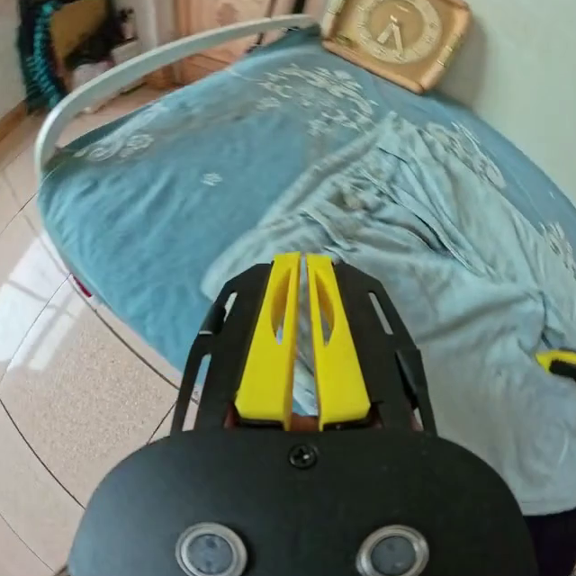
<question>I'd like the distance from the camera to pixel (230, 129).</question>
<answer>15.3 inches</answer>
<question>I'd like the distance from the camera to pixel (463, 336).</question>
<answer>11.0 inches</answer>
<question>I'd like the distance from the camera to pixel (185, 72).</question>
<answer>47.6 inches</answer>
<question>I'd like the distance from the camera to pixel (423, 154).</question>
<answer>16.7 inches</answer>
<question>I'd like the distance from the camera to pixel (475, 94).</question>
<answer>22.2 inches</answer>
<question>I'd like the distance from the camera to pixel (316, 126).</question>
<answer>16.8 inches</answer>
